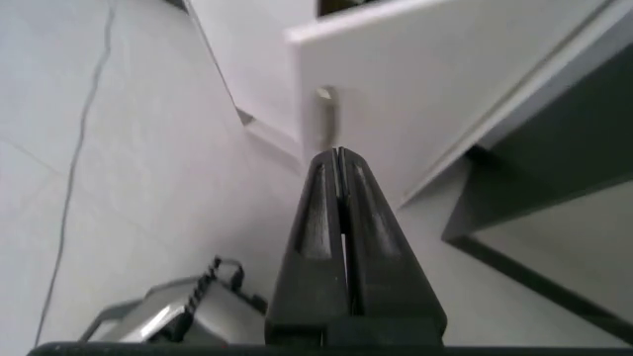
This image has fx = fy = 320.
When you look at this picture and think about how far things are from the camera, which would you say is nearer, point column 441, row 286 or point column 82, row 66?
A: point column 441, row 286
B: point column 82, row 66
-> A
When you look at this picture and think about how far things are from the camera, which would you say is nearer, point column 36, row 21 or point column 496, row 335?
A: point column 496, row 335
B: point column 36, row 21
-> A
If you measured straight from point column 441, row 286 to point column 496, row 335 with a ruler, what would you get?
A: 4 cm
B: 11 cm
C: 19 cm
D: 7 cm
-> C
